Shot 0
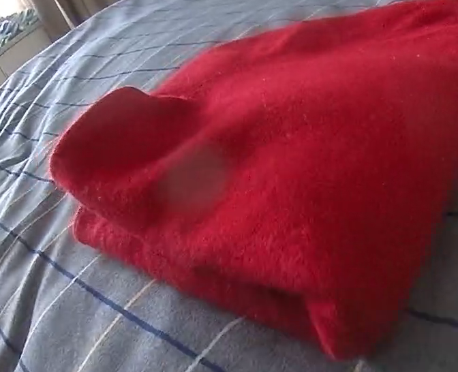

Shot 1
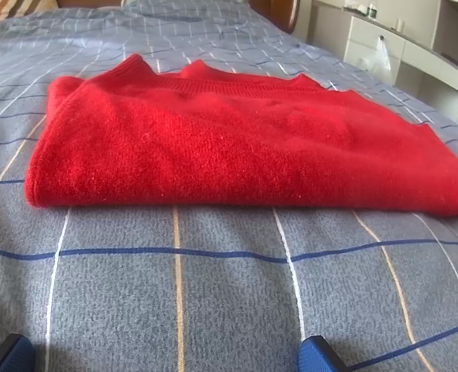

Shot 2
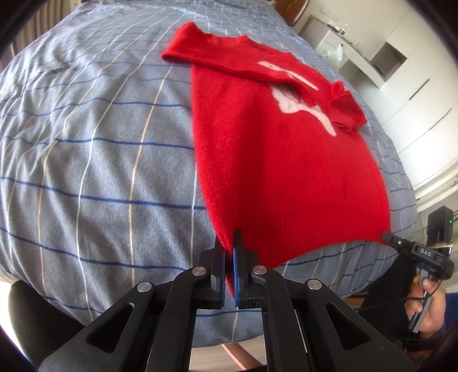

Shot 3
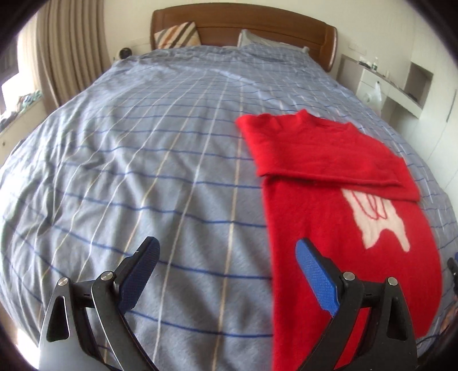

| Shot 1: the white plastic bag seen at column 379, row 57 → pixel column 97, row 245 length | 182.6 cm |
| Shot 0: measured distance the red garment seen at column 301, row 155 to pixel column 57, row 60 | 67.8 cm |
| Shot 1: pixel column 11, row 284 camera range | 8.5 cm |
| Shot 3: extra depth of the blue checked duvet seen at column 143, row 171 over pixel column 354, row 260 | 7.4 cm |
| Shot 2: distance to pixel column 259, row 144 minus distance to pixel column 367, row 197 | -3.5 cm |
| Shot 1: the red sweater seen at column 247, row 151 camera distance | 14.7 cm |
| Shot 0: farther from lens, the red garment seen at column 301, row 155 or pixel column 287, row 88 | pixel column 287, row 88 |
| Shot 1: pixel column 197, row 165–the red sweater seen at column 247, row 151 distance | 2.5 cm |
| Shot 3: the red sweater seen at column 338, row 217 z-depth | 16.4 cm |
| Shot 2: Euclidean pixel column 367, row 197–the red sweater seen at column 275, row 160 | 17.0 cm |
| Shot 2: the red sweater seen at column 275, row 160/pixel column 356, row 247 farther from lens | pixel column 356, row 247 |
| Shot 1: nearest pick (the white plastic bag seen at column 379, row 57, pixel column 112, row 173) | pixel column 112, row 173 |
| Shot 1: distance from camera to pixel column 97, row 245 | 11.0 cm |
